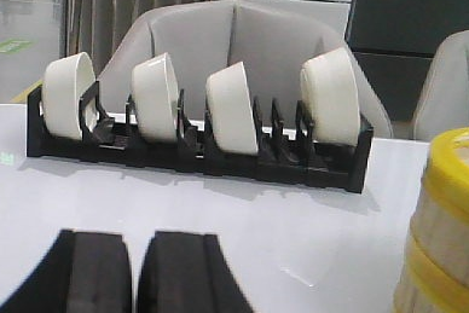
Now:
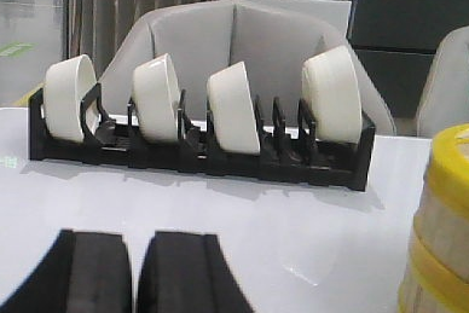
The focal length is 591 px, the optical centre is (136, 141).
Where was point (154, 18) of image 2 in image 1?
[153, 17]
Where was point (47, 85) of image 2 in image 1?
[46, 82]
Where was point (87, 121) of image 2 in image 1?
[86, 119]
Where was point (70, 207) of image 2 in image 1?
[68, 205]
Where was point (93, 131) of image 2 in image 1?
[91, 129]
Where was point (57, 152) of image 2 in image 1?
[55, 150]
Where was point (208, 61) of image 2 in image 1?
[207, 60]
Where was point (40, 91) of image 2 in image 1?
[39, 88]
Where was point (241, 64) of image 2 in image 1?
[240, 64]
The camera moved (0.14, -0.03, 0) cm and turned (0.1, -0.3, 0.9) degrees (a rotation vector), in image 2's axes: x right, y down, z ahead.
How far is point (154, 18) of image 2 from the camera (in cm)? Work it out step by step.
Match in image 1: (153, 17)
Lens distortion: small
Corrected for the turn = (153, 17) rotated by (-0.1, 0.3, -0.9) degrees = (154, 18)
Parallax in x = 154 - 154 = 0 px, too small to triangulate
Depth by eye ≈ 104.4 cm
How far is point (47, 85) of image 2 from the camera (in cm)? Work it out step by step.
Match in image 1: (46, 82)
Lens distortion: small
Corrected for the turn = (46, 82) rotated by (-0.1, 0.3, -0.9) degrees = (48, 84)
Parallax in x = 48 - 47 = 1 px, too small to triangulate
Depth by eye ≈ 71.2 cm
